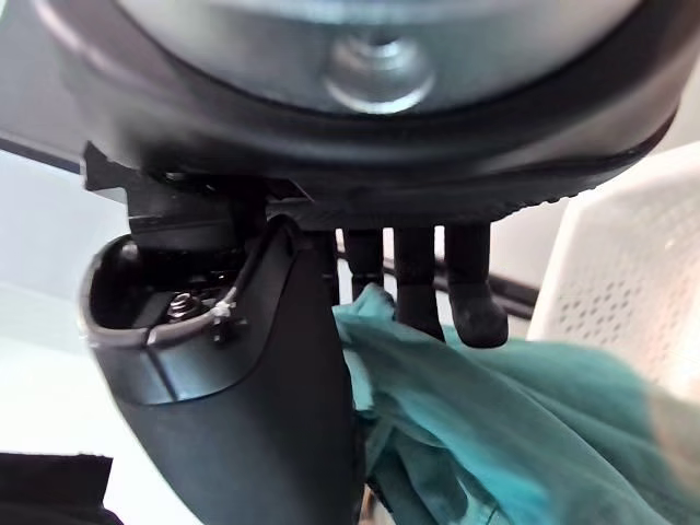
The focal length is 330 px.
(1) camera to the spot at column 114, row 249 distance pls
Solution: about 0.067 meters
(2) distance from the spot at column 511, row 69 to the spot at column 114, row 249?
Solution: about 0.077 meters
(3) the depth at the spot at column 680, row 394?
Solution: about 0.239 meters
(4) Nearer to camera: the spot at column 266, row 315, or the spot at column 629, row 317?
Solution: the spot at column 266, row 315
